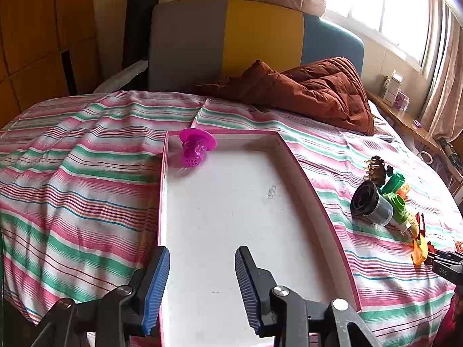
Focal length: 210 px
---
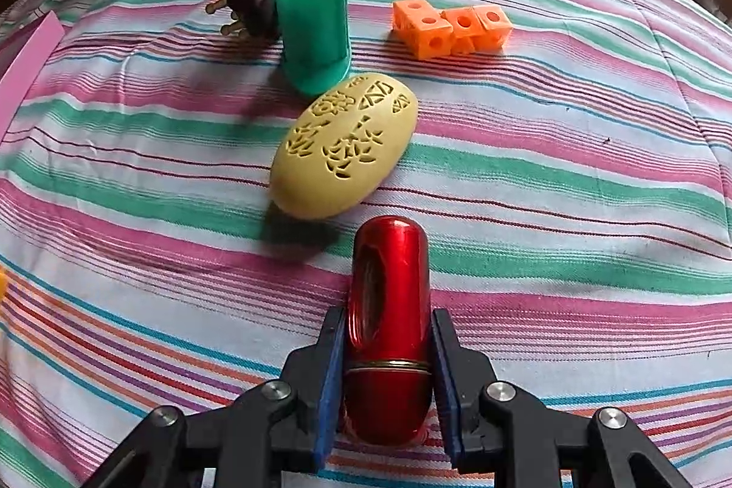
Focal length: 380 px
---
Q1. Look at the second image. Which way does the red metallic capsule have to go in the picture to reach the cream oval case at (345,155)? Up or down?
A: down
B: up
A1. B

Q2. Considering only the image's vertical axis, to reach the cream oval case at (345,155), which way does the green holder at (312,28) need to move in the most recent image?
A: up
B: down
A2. B

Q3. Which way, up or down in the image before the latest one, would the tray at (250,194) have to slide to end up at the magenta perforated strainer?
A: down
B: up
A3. B

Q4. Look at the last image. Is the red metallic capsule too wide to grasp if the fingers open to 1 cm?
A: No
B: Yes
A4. B

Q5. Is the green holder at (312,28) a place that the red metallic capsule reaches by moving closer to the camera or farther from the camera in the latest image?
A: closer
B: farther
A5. B

